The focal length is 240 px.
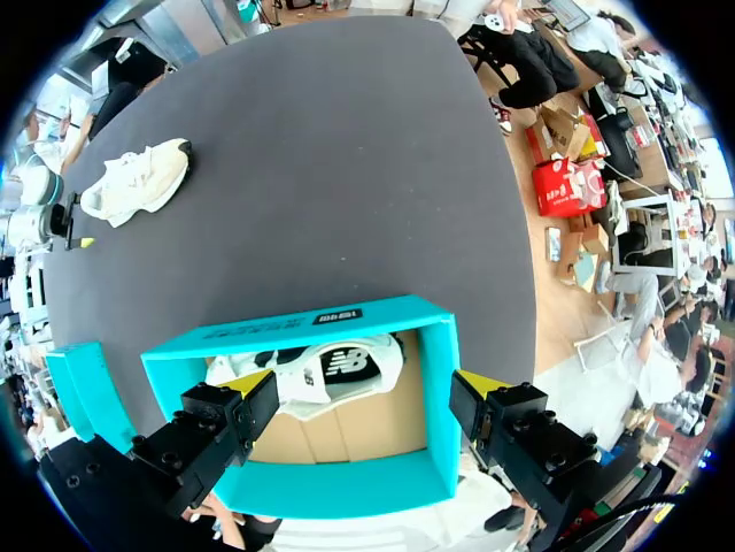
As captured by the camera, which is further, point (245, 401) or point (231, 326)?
point (231, 326)

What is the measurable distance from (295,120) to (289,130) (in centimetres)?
2.2

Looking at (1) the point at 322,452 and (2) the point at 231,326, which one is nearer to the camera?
(2) the point at 231,326

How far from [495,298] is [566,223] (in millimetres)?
1397

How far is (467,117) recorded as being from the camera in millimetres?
337

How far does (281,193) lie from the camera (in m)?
0.331

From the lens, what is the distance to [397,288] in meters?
0.349

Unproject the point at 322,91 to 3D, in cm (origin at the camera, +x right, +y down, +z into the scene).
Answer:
(-7.5, -32.7, 32.0)

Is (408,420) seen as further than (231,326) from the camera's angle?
Yes

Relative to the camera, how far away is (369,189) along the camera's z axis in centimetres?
33.8

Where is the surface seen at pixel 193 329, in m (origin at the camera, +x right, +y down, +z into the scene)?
(-0.294, 0.082, 0.335)

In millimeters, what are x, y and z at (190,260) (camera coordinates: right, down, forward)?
(-292, -35, 328)

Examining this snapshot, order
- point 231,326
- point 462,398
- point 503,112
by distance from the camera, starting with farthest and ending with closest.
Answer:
point 503,112
point 231,326
point 462,398

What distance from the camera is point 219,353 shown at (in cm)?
20.3

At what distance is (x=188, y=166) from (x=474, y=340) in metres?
0.573

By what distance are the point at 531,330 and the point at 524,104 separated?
123.3 centimetres

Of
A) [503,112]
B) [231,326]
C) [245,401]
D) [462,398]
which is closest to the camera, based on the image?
[245,401]

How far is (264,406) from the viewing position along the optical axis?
0.295ft

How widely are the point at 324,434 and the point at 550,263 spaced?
1.479 metres

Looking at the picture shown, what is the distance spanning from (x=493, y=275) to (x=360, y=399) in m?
0.292

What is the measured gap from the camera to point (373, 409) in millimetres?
355

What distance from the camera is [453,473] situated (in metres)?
0.233

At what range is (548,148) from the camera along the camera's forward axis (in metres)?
0.926
